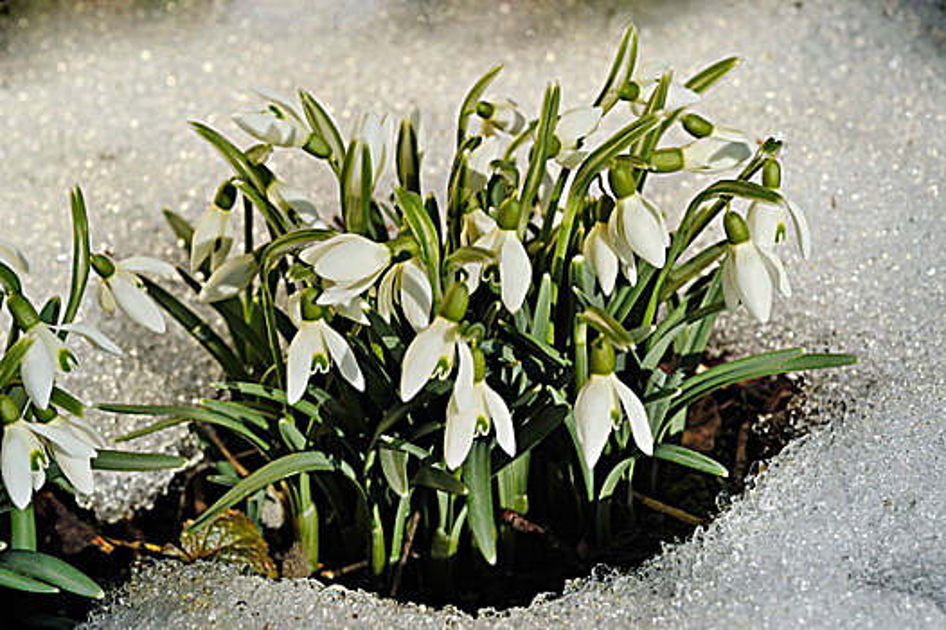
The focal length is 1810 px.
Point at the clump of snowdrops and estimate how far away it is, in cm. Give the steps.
Pixel: (475, 314)
Endpoints: (124, 411), (794, 206)
Size in the image = √((794 - 124)² + (411 - 206)²) = 701 px
Physical size ≈ 16.1 cm
Distance = focal length × physical size / size in the image = 1810 × 16.1 / 701 = 41.6 cm
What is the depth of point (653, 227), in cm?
38.3
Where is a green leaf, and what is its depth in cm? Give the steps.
Pixel: (268, 479)
Endpoints: (187, 528), (324, 454)
Size in the image = √((324 - 187)² + (528 - 454)²) = 156 px
Physical size ≈ 3.5 cm
Distance = focal length × physical size / size in the image = 1810 × 3.5 / 156 = 40.6 cm
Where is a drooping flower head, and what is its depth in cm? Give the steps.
Pixel: (608, 407)
Endpoints: (596, 463), (599, 339)
Size in the image = √((599 - 596)² + (463 - 339)²) = 124 px
Physical size ≈ 2.6 cm
Distance = focal length × physical size / size in the image = 1810 × 2.6 / 124 = 38.0 cm
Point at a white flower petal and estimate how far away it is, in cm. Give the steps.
Pixel: (594, 416)
Endpoints: (590, 467), (597, 375)
Size in the image = √((597 - 590)² + (467 - 375)²) = 92 px
Physical size ≈ 1.9 cm
Distance = focal length × physical size / size in the image = 1810 × 1.9 / 92 = 37.4 cm
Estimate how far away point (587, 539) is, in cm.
44.7
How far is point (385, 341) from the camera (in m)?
0.409
